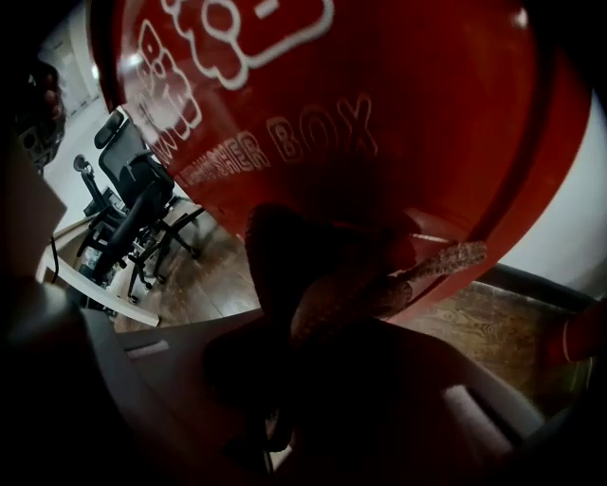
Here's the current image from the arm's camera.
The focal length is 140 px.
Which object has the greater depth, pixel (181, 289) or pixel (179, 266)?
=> I'd go with pixel (179, 266).
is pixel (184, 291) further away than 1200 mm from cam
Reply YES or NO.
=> NO.
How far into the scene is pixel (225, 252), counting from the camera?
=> 617 mm from the camera.
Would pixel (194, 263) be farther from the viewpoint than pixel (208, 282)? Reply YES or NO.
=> YES.
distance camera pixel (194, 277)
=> It's 590 mm away.
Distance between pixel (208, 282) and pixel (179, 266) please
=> 360 mm or so.
